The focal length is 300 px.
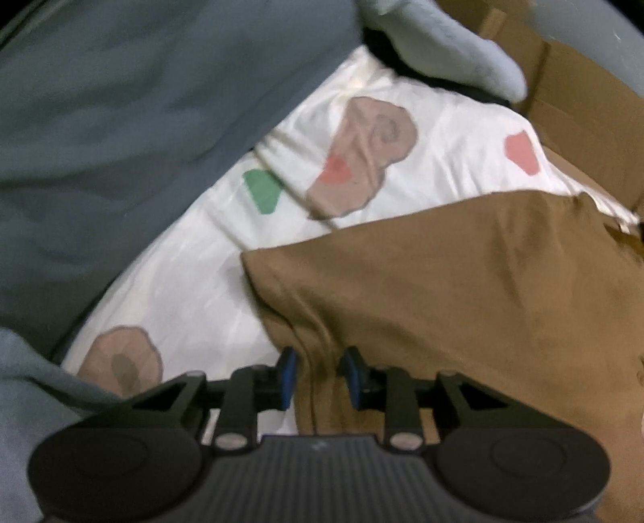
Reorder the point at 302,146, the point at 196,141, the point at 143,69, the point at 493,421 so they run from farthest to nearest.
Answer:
the point at 302,146 > the point at 196,141 > the point at 143,69 > the point at 493,421

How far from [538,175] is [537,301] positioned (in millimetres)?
170

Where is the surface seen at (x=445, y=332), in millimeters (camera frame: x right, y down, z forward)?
(76, 35, 166)

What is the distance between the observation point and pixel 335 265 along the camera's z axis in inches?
7.45

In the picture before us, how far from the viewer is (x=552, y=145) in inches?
15.53

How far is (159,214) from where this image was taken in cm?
21.4

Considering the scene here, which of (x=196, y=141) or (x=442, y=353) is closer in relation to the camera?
(x=442, y=353)

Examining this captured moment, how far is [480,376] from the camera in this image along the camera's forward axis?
0.491 ft

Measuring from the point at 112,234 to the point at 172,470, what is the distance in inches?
7.71

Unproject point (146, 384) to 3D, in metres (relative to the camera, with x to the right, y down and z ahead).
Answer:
(-0.115, 0.071, 0.158)

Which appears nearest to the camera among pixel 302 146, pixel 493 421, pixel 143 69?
pixel 493 421

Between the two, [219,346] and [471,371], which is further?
[219,346]

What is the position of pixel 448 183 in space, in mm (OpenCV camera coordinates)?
(114, -82, 236)

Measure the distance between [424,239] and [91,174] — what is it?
0.239 m

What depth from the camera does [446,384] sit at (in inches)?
3.24

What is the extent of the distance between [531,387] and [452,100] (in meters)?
0.294

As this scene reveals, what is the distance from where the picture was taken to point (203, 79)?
18.0 centimetres

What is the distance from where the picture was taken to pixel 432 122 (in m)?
0.248

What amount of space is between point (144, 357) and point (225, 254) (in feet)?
0.321

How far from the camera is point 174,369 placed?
0.544 feet

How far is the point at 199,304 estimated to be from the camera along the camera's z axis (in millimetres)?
191

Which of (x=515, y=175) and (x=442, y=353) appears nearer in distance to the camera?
(x=442, y=353)

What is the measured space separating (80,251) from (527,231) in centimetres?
35.3
